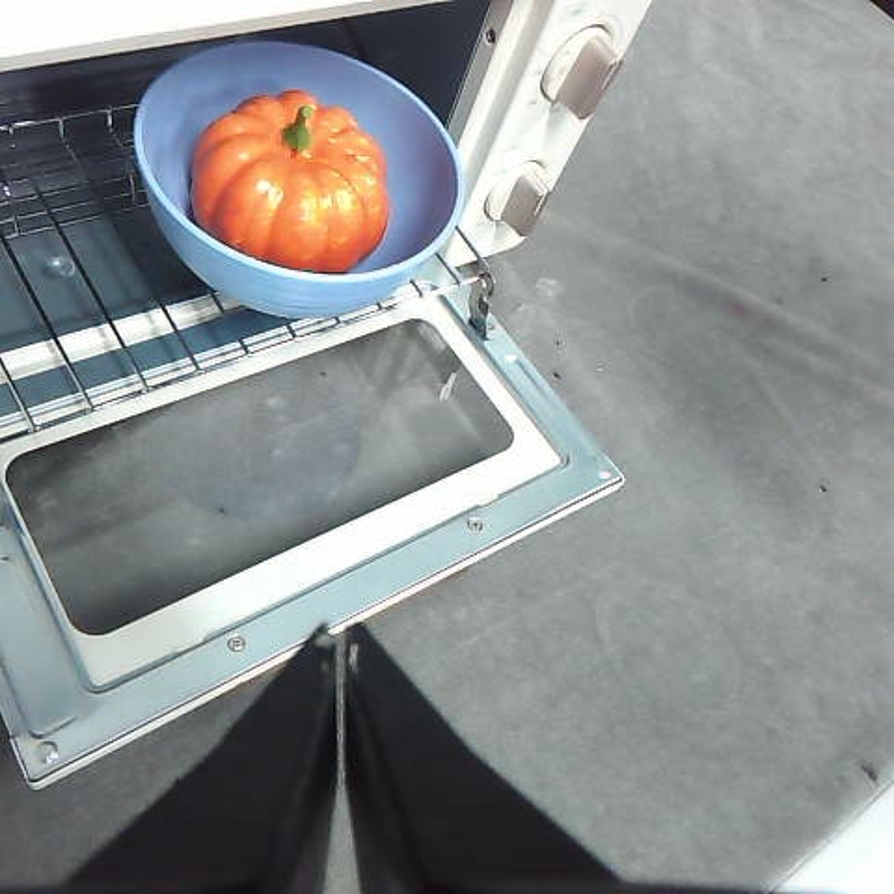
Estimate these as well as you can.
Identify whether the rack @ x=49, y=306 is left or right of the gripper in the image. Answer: left
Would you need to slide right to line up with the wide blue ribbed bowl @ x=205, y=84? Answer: nope
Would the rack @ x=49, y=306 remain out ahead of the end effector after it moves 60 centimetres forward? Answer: nope
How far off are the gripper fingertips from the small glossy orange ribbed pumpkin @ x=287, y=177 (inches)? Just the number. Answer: 10.0
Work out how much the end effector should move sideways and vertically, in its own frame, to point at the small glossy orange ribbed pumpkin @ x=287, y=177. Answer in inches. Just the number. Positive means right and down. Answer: [-0.9, -2.1]
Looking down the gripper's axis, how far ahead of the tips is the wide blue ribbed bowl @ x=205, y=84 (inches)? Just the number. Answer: 11.4
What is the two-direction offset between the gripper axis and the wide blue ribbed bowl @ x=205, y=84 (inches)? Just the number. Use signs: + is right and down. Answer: [-2.3, -3.5]
